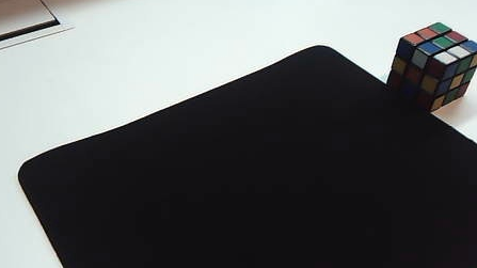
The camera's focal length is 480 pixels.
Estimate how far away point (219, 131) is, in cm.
45.6
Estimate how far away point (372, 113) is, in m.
0.48
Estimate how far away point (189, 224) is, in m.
0.38
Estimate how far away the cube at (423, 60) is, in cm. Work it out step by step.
Real size ≈ 8.3 cm
Edges: (397, 45), (467, 86)
Size in the image = √((467 − 397)² + (86 − 45)²) = 81 px
Depth = focal length × real size ÷ size in the image = 480 × 8.3 ÷ 81 = 49.2 cm
